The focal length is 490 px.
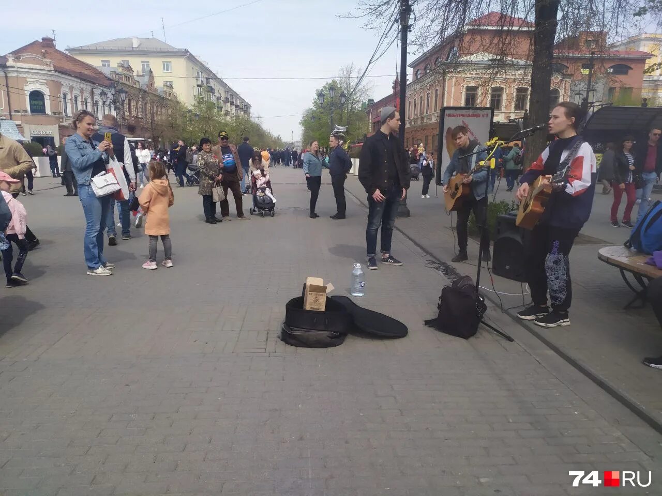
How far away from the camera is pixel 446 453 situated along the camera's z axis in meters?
2.85

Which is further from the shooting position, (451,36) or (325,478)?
(451,36)

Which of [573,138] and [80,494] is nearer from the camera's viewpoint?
[80,494]

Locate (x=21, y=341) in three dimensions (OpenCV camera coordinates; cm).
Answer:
(-283, 85, 447)

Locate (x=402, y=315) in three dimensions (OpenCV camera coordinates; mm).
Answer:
(754, 721, 5180)

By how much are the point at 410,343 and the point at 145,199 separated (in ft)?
14.8

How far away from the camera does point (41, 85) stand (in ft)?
155

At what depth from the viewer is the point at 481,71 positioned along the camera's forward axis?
1123 centimetres

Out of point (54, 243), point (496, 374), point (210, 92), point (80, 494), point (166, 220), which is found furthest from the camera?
point (210, 92)

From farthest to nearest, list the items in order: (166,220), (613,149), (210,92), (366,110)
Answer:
(366,110) → (210,92) → (613,149) → (166,220)

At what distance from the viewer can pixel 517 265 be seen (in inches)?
252

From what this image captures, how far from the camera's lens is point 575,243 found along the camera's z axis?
347 inches

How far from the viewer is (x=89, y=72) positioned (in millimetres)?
58656

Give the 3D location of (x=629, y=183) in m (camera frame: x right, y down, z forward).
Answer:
(6.49, -1.40, 10.62)

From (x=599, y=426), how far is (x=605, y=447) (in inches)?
9.7

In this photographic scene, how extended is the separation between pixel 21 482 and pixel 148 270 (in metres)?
4.69

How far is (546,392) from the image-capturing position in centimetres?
361

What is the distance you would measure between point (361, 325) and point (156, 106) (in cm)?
7351

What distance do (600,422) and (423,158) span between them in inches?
729

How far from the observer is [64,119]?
161 feet

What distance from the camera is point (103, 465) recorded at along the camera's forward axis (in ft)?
8.92

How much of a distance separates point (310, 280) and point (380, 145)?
283 cm

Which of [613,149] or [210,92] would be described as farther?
[210,92]
